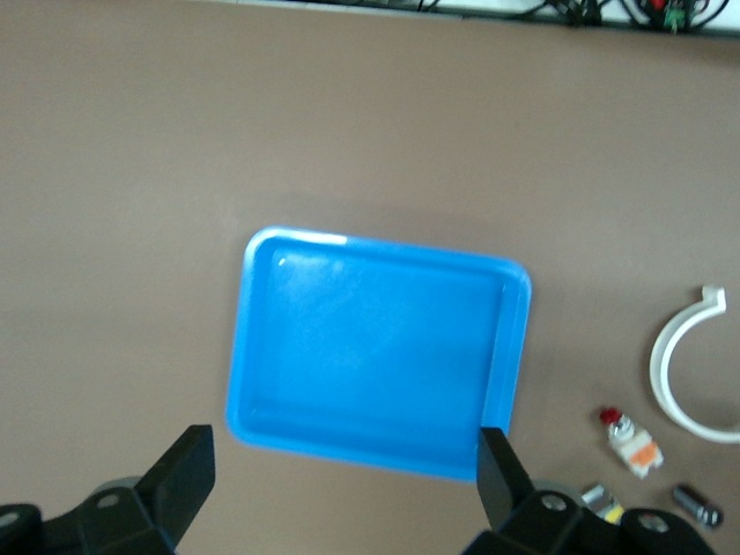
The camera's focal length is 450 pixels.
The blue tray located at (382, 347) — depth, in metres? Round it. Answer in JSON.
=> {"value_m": 0.55}
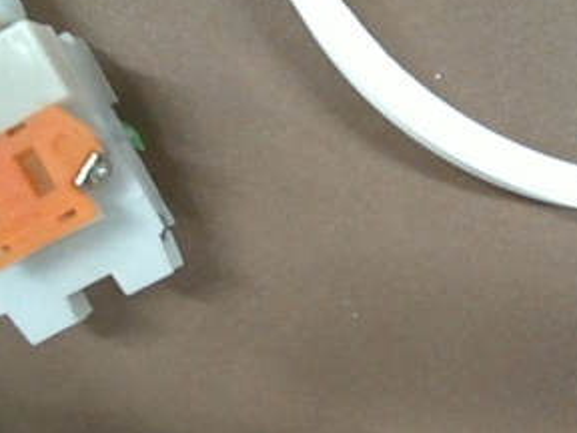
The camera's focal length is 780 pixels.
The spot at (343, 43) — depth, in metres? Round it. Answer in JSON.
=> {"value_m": 0.14}
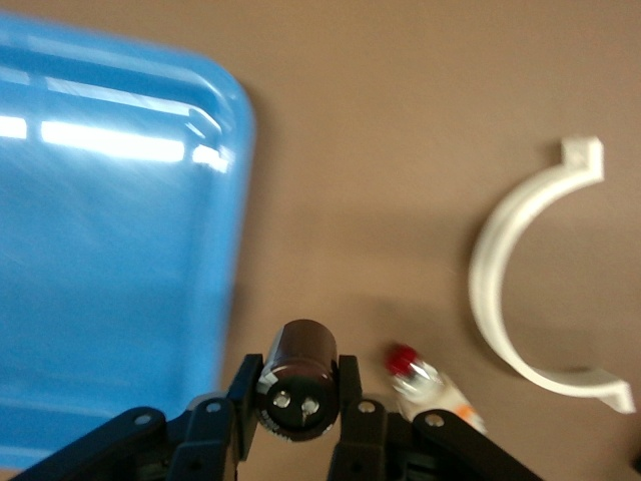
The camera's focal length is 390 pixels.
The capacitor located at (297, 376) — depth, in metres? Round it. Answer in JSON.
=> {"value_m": 0.13}
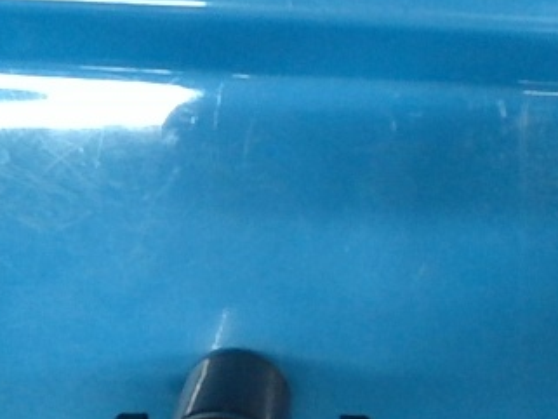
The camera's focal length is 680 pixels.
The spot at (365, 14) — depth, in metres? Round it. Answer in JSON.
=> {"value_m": 0.14}
